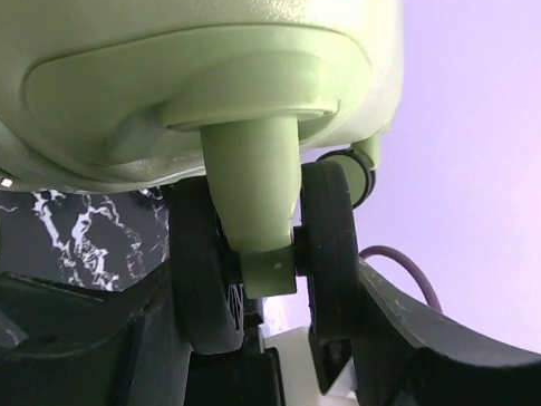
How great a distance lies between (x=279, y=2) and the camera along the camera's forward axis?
9.1cm

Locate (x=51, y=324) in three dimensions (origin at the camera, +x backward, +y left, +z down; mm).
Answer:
(-187, 94, 52)

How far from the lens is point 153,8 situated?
0.087 metres

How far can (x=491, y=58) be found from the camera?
18.57 inches

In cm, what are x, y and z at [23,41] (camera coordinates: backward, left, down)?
(-9.3, 5.2, -3.4)

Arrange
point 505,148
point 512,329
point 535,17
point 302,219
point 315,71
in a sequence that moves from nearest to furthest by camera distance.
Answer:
point 315,71
point 302,219
point 535,17
point 505,148
point 512,329

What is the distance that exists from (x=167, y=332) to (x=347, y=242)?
1.96 inches

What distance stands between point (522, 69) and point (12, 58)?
20.10 inches

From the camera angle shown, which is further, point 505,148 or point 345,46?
point 505,148

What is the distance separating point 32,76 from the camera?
0.097 meters

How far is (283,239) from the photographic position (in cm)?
11.4

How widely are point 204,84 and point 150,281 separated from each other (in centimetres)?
5.0

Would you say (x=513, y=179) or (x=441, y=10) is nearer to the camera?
(x=441, y=10)

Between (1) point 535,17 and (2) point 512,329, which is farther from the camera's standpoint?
(2) point 512,329

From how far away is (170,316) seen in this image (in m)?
0.107

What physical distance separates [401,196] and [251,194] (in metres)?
0.505

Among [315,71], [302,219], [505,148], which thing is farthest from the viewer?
[505,148]

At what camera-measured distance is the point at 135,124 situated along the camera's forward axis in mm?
105

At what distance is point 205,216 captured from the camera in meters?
0.116

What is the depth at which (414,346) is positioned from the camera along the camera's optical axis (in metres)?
0.079

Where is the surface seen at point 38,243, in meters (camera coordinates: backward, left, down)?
(-0.286, 0.152, 0.027)

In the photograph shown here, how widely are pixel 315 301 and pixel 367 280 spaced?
0.015 metres

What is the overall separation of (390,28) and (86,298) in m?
0.159
